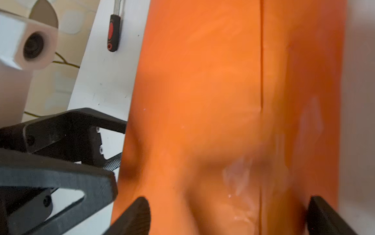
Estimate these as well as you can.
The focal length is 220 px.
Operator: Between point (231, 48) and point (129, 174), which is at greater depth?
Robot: point (129, 174)
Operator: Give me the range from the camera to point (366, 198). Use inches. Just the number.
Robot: 4.5
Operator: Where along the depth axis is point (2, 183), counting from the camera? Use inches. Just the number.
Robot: 5.8
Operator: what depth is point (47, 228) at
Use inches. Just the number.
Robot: 5.9
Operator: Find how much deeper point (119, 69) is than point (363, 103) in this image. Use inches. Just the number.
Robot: 11.4
